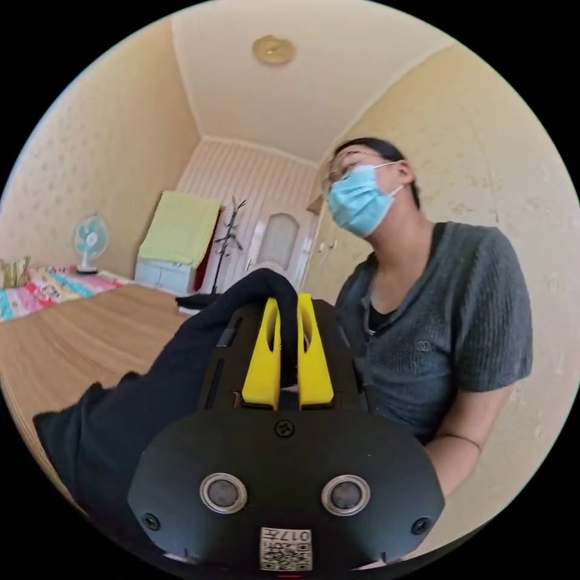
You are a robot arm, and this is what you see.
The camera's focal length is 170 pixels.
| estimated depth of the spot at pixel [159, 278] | 2.14 meters |
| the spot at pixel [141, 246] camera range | 2.00 meters |
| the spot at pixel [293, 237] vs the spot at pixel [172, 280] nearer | the spot at pixel [172, 280] |
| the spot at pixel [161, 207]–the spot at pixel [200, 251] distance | 1.11 meters |
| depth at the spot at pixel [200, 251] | 2.29 meters |
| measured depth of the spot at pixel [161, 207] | 2.08 meters |
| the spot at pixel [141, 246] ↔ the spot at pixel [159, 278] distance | 0.63 meters |
